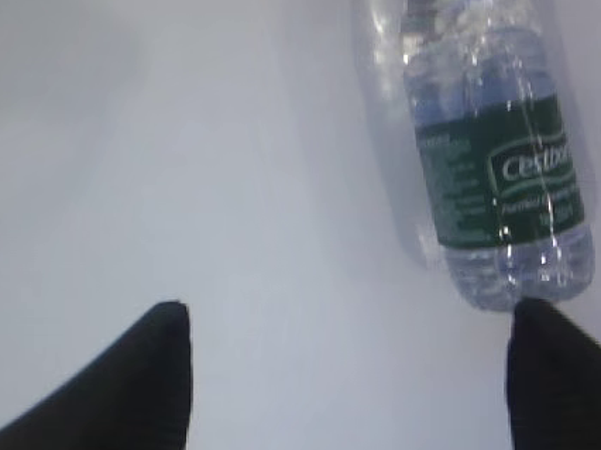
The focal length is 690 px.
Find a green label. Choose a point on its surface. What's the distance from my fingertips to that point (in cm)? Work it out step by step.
Where the fingertips would meet: at (349, 350), depth: about 12.0 cm
Green label: at (500, 175), depth: about 26.3 cm
Forward = object depth - fingertip depth = 26.3 - 12.0 = 14.3 cm
Right of the fingertips: about 6.0 cm
Down from the fingertips: about -2.9 cm
Straight-line distance = sqrt(forward^2 + right^2 + down^2) = sqrt(14.3^2 + 6.0^2 + (-2.9)^2) = 15.8 cm
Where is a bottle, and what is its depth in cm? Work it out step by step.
Pixel: (507, 205)
Edge pixels: (411, 109), (549, 75)
Size in pixels = sqrt((549 - 411)^2 + (109 - 75)^2) = 142 px
Physical size: about 5.5 cm
Distance from the camera = focal length * physical size / size in pixels = 690 * 5.5 / 142 = 26.7 cm
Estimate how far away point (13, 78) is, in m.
0.317
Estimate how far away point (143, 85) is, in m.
0.317
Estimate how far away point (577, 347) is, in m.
0.099
